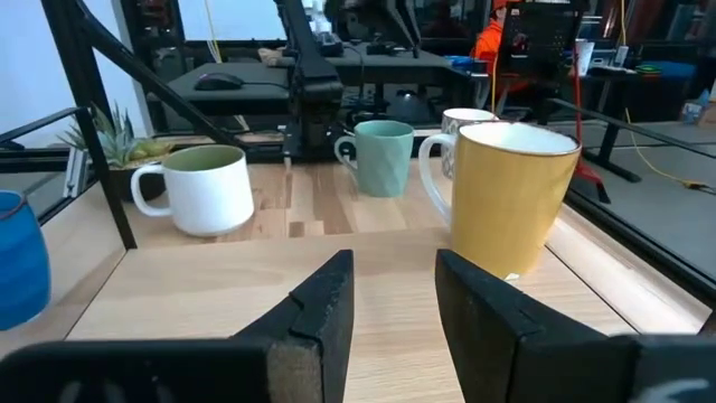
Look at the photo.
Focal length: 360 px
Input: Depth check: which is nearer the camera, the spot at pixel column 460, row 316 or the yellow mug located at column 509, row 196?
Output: The spot at pixel column 460, row 316, by the look of it.
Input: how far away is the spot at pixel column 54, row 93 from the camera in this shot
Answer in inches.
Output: Roughly 69.2 in.
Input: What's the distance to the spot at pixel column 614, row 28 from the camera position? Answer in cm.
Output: Its depth is about 273.7 cm.
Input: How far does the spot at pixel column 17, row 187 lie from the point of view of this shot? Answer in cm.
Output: Close to 57.1 cm.
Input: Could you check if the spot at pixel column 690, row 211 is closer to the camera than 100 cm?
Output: no
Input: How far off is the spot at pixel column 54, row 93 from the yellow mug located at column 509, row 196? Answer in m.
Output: ~2.267 m
